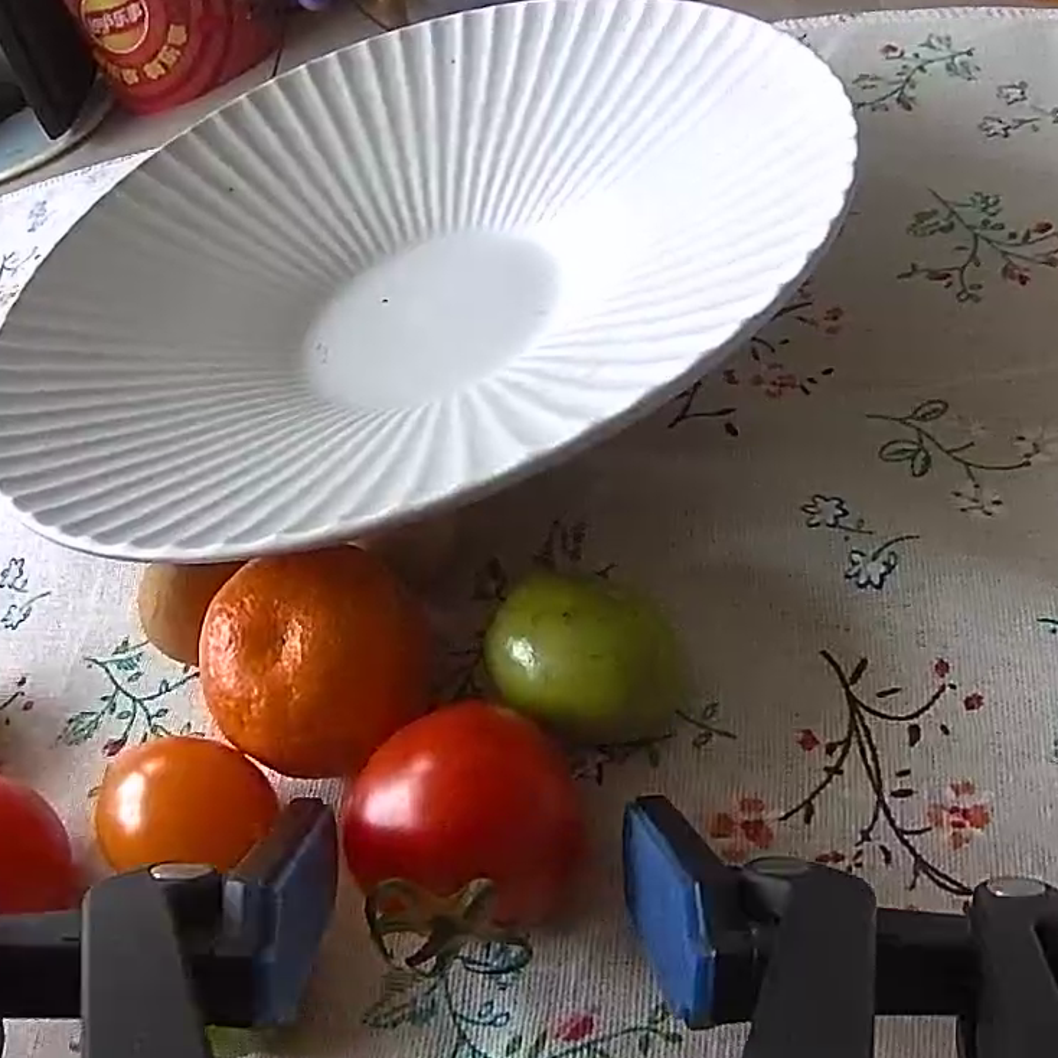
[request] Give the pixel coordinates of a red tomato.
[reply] 463,813
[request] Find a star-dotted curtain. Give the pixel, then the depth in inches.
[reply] I can't find the star-dotted curtain in this picture.
